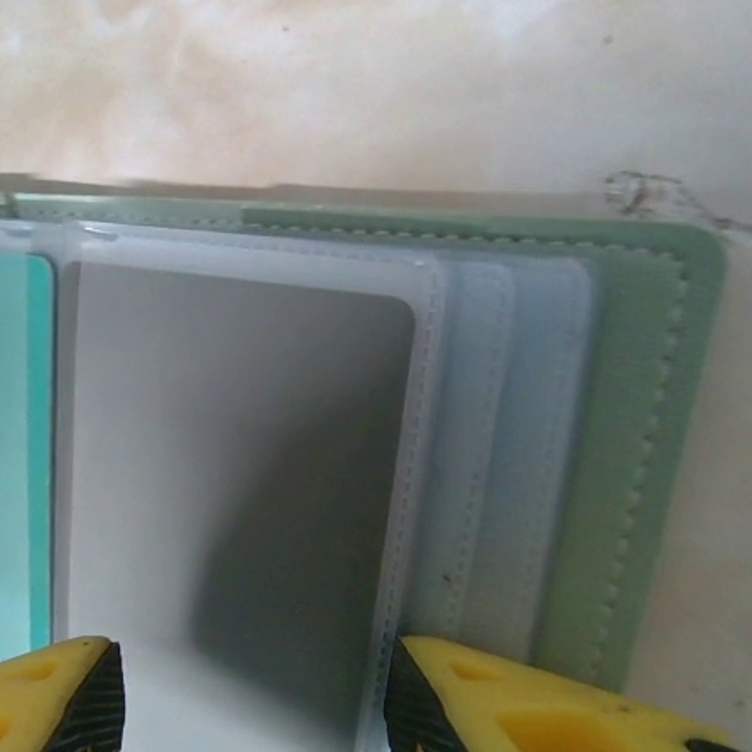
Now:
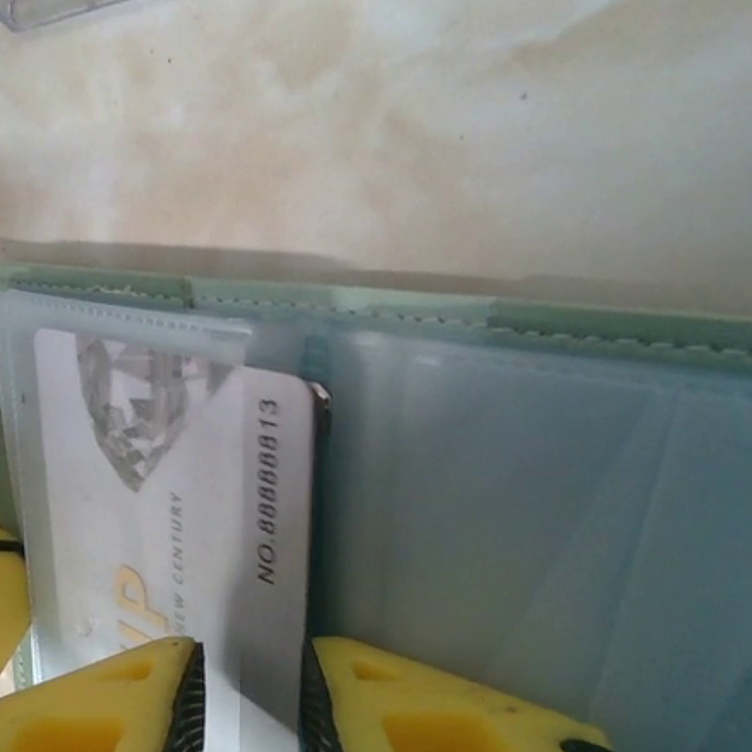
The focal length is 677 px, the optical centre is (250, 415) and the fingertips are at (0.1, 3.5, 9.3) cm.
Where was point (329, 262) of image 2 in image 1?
[143, 168]
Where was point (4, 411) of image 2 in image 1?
out of view
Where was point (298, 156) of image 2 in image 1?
[118, 79]
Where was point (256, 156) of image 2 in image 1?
[82, 80]
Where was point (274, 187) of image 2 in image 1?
[98, 106]
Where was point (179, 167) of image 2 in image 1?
[16, 89]
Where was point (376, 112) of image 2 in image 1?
[178, 40]
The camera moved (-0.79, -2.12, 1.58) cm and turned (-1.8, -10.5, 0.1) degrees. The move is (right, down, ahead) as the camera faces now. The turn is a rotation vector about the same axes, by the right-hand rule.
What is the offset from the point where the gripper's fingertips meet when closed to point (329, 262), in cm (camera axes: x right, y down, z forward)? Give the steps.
In image 1: (143, 168)
Lens distortion: small
Corrected for the turn = (143, 168) rotated by (1.8, 10.5, -0.1) degrees = (267, 147)
Shift in y = 147 - 262 = -115 px
Pixels from centre = 147 - 415 = -268 px
Depth = (focal length * move down - pixels from centre * move ahead) / shift = (677 * (-2.12) - (-268) * 1.58) / (-115) = (-1435.24 - (-423.44)) / (-115) = -1011.8 / (-115) = 8.8 cm
Right of the camera = (x - centre x) * depth / focal length = (329 - 250) * 8.8 / 677 = 1.0 cm
Down from the camera = (y - centre y) * depth / focal length = (262 - 415) * 8.8 / 677 = -2.0 cm
Offset = (right, down, depth) - fingertips = (1.0, -2.0, 8.8) - (0.1, 3.5, 9.3) = (0.9, -5.5, -0.5) cm
Between the fingers? no
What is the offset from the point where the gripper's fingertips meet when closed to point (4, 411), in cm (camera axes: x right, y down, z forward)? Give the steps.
In image 1: out of view, so can't triangulate
Estimated depth: about 12.8 cm
Right of the camera = (x - centre x) * depth / focal length = (4 - 250) * 12.8 / 677 = -4.7 cm
Down from the camera = (y - centre y) * depth / focal length = (411 - 415) * 12.8 / 677 = -0.1 cm
Offset = (right, down, depth) - fingertips = (-4.7, -0.1, 12.8) - (0.1, 3.5, 9.3) = (-4.8, -3.6, 3.5) cm
Between the fingers? no
